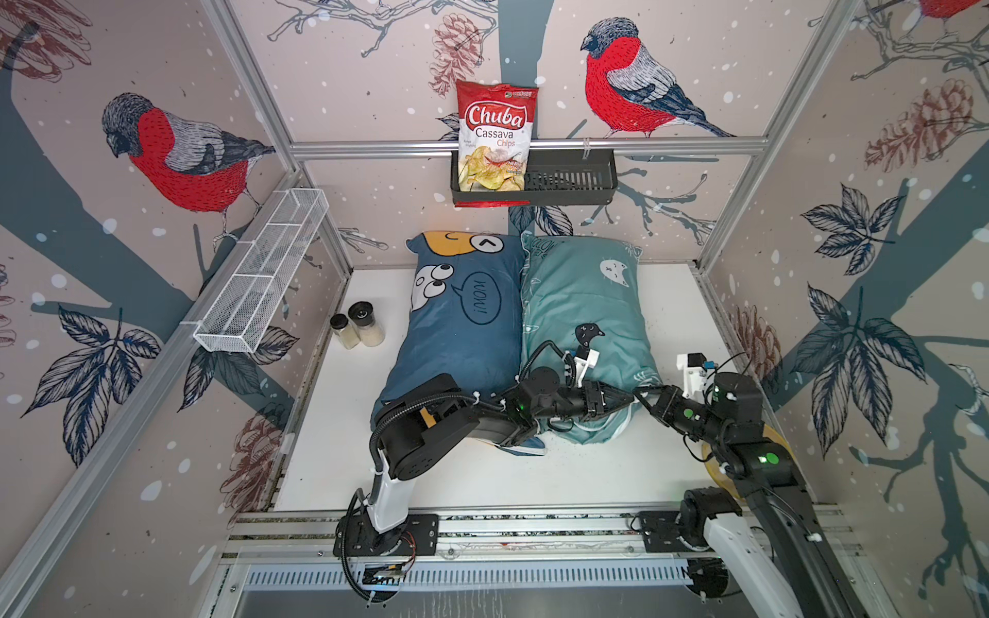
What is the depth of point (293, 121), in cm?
91.2
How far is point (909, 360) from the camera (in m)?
0.622
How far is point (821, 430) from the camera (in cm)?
81.0
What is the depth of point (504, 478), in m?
0.833
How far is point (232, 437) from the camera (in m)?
0.776
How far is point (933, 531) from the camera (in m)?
0.599
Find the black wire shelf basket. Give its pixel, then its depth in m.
(489, 169), 0.890 m
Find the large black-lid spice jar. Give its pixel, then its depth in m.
(360, 313), 0.971 m
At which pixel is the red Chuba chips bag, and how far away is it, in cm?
(495, 121), 84.2 cm
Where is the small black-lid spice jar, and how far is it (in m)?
(339, 321), 0.978 m
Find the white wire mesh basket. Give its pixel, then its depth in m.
(234, 320), 0.710 m
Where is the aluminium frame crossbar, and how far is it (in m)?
(300, 147), 0.949 m
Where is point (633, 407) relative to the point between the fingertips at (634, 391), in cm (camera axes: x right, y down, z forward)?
-0.1, 3.4, 0.4
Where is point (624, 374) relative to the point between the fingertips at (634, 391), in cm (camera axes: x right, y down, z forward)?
0.6, -1.6, 9.0
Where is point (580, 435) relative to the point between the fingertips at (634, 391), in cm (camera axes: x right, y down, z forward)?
-9.4, 12.0, 7.7
